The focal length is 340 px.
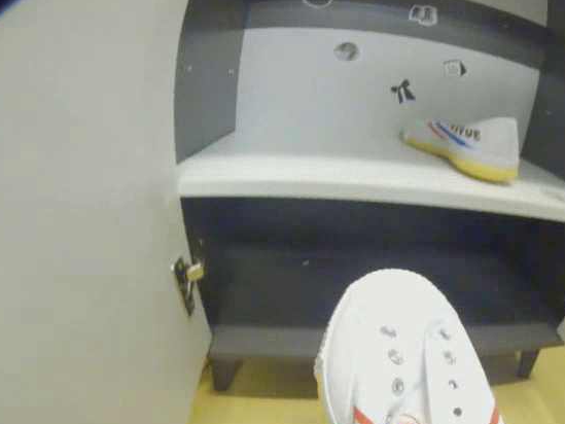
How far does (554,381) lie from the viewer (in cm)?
19.2

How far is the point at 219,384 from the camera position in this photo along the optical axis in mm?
233

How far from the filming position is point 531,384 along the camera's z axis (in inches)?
7.74

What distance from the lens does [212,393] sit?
0.229 m

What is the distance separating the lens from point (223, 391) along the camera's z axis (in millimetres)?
231

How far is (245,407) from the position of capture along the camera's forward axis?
0.216m

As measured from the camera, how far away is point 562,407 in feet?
0.530

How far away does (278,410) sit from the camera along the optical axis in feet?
0.694
